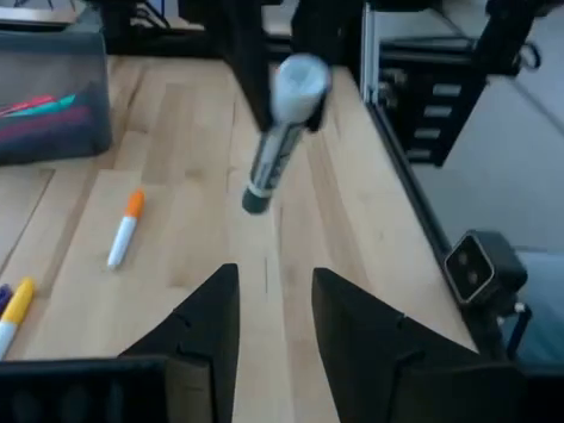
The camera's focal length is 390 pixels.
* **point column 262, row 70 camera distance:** 154 mm
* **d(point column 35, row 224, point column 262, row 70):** 277 mm
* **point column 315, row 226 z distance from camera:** 364 mm
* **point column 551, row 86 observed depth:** 2721 mm
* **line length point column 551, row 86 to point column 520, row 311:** 3055 mm
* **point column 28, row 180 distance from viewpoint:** 358 mm
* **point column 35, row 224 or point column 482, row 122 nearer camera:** Point column 35, row 224
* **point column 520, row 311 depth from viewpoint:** 283 mm
